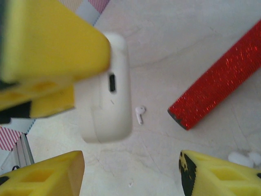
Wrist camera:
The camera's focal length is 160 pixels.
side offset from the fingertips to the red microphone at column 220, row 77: 10.5 cm right.
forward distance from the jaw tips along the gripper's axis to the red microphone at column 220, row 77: 10.9 cm.
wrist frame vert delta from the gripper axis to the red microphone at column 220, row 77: 1.2 cm up.
